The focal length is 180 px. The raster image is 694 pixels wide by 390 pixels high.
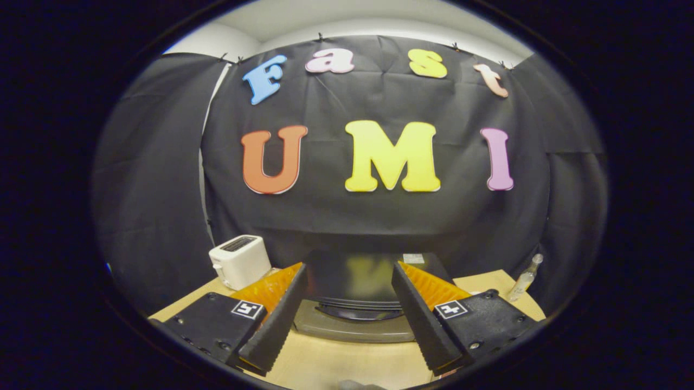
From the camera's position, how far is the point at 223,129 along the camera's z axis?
62.8 cm

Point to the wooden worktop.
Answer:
[347, 363]

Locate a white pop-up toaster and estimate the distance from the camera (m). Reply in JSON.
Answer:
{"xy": [240, 261], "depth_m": 0.418}

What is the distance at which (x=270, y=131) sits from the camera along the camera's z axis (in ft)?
2.071

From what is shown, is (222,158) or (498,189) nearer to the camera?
(498,189)

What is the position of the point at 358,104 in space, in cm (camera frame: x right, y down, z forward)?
(2.7, -43.1, 60.6)

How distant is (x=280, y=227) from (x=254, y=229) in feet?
0.457

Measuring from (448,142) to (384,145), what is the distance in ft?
0.861

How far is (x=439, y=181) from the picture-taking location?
1.932 feet

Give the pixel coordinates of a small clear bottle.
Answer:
(525, 279)

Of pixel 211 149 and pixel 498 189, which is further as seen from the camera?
pixel 211 149

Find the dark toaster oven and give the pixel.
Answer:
(355,281)

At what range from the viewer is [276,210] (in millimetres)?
642

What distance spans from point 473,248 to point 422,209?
0.323m

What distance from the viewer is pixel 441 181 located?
58.8 cm

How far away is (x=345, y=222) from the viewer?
2.046 feet

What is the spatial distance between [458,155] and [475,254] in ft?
1.597

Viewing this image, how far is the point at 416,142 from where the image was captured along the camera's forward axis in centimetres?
59.6

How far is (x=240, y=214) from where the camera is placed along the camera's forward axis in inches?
25.73

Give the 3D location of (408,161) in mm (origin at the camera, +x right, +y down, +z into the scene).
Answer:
(206, -154, 601)
